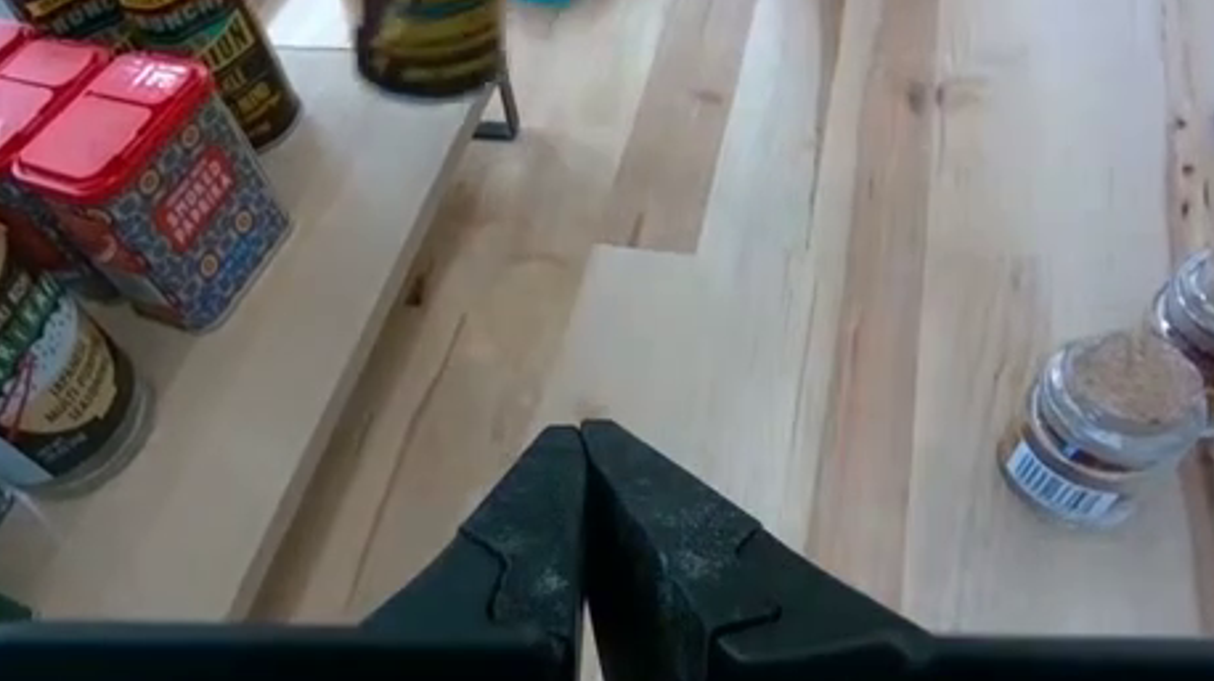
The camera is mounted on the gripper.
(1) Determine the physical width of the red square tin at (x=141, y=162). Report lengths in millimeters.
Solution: Close to 89 millimeters.
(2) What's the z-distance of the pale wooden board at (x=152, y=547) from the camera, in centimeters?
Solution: About 28.0 centimeters from the camera.
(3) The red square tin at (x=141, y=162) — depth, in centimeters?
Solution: That's 27.9 centimeters.
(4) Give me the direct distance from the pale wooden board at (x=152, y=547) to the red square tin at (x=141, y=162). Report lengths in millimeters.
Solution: Looks like 126 millimeters.
